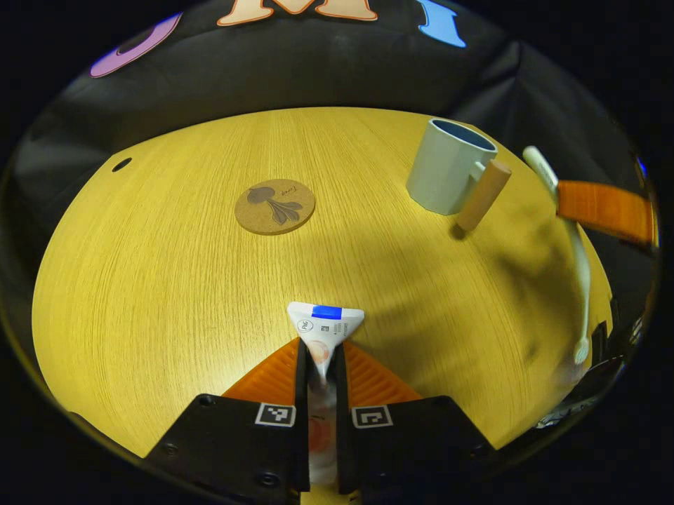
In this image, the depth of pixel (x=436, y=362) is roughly 14.4 centimetres.
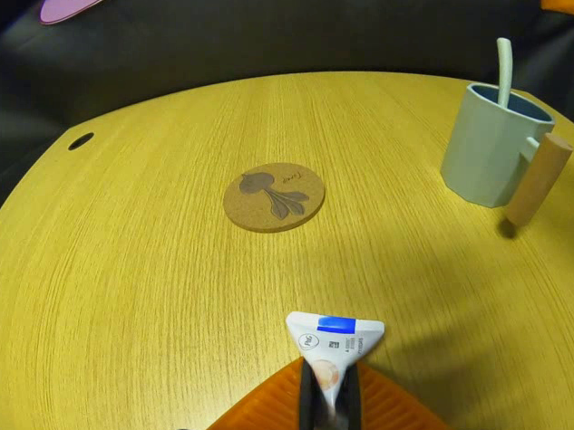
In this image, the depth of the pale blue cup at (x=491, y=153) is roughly 17.7 centimetres.
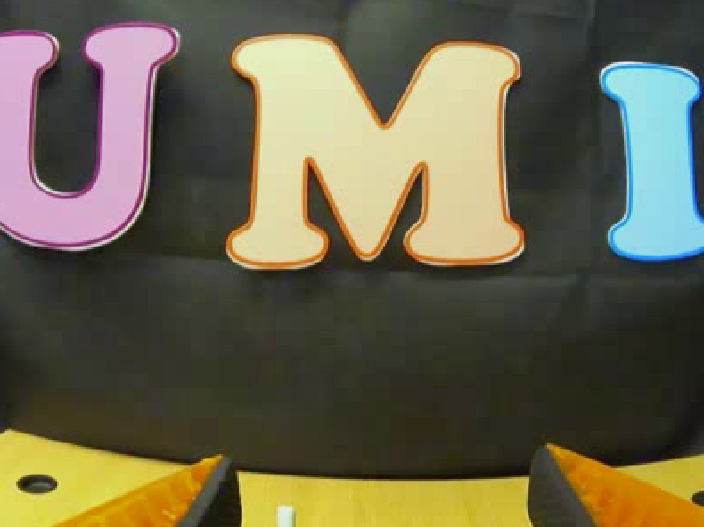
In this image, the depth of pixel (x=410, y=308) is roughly 66.0 centimetres.
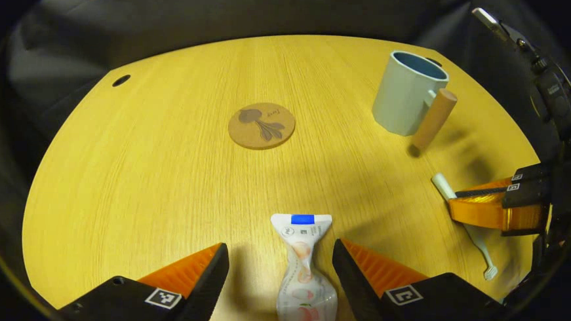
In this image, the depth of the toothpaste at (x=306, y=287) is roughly 12.8 centimetres.
